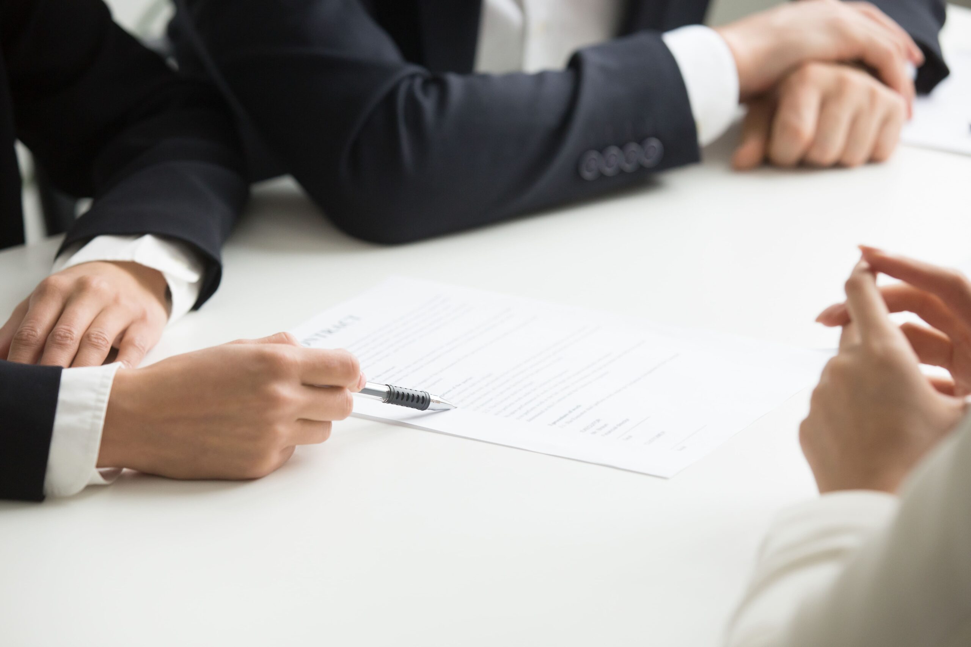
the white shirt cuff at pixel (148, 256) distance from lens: 85 cm
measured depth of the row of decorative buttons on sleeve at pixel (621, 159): 102 cm
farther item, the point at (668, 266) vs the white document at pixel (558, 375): The point at (668, 266)
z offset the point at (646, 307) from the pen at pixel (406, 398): 13 cm
